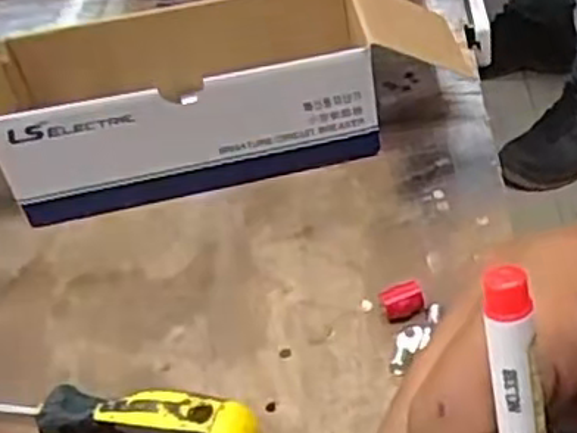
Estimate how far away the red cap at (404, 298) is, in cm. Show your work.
Edge pixels: (381, 310), (423, 293)
Real span ≈ 2.3 cm
Apparent span = sqrt((423 - 381)^2 + (310 - 293)^2) = 45 px
Focal length ≈ 860 px
Depth = focal length * real span / apparent span = 860 * 2.3 / 45 = 44.0 cm
